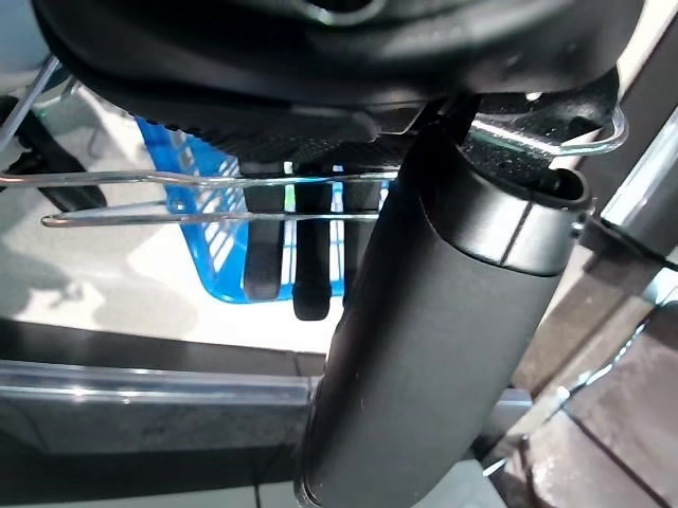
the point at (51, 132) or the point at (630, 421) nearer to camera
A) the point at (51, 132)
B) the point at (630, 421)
A
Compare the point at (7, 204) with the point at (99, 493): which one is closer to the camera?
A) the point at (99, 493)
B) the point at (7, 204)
B
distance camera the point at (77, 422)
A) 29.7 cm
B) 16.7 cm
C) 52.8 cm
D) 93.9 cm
C
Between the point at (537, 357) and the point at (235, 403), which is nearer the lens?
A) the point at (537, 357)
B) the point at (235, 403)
B
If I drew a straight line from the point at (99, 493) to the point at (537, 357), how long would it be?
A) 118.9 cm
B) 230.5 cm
A
